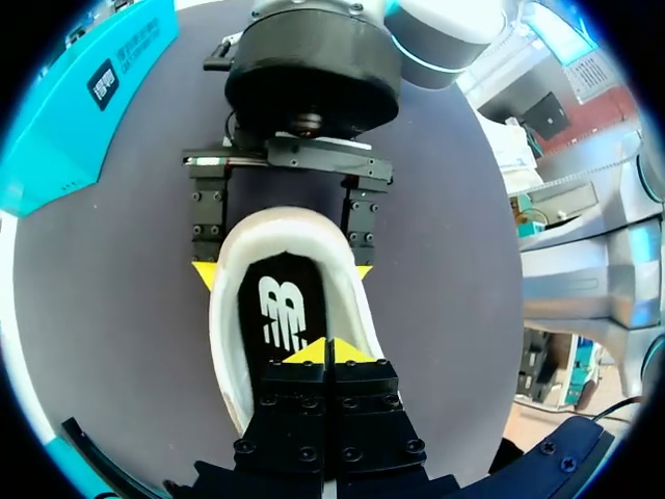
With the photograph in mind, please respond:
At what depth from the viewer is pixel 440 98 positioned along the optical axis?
0.305 m

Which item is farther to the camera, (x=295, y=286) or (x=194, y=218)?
(x=295, y=286)

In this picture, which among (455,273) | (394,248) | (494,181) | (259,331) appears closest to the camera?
(259,331)

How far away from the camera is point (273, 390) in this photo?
0.235 feet

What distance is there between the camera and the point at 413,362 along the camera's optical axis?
205mm

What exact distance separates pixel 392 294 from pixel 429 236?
0.084 m

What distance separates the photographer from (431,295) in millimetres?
223

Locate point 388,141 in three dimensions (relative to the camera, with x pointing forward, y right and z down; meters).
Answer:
(0.240, 0.071, -0.139)

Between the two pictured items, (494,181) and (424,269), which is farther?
(494,181)

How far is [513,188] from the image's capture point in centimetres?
85.5

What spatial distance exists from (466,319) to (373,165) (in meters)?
0.231

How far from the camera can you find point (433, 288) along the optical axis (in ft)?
0.739

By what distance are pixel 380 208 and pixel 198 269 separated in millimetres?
177

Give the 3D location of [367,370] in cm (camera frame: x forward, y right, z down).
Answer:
(7.9, 1.5, 4.7)

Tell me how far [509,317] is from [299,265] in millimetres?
362

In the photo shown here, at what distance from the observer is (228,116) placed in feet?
0.596

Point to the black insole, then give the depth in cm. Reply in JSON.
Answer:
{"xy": [278, 313], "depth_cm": 14.0}

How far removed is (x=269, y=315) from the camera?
138 mm
